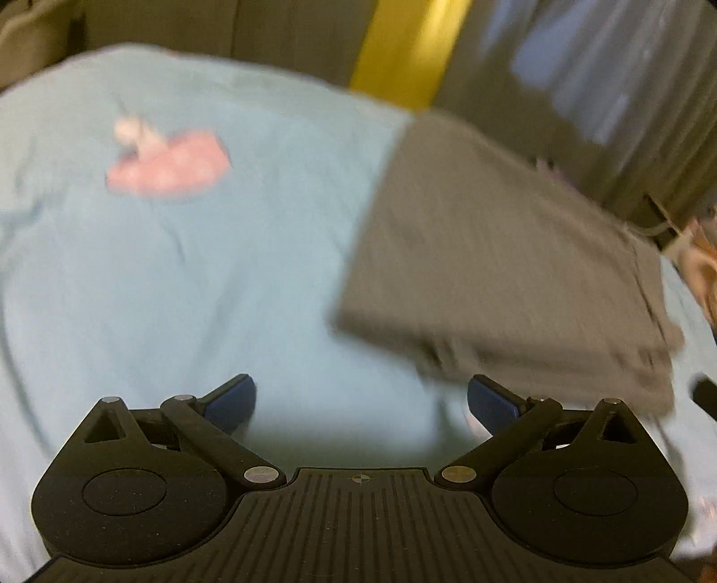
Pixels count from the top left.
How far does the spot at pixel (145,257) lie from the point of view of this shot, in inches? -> 7.0 inches
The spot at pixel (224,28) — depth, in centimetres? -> 81.3 centimetres
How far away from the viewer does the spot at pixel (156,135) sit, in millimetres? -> 256 millimetres
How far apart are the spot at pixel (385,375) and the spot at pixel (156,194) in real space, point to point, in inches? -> 8.4 inches
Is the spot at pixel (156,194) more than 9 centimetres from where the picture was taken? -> Yes
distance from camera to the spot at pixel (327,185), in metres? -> 0.281 metres
